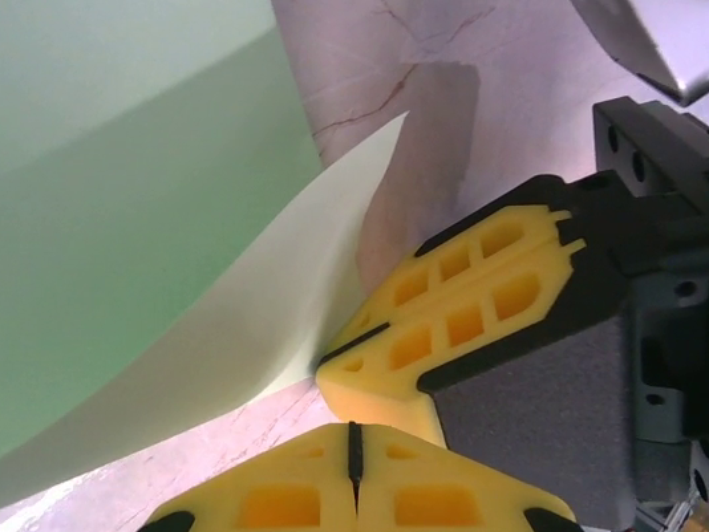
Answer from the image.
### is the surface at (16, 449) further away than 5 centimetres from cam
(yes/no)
Yes

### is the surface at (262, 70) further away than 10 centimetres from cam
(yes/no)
No

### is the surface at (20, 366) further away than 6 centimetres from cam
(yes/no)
Yes

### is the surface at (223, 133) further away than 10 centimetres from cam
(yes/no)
No

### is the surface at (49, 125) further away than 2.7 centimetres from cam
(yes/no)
Yes

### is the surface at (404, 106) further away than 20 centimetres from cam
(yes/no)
No

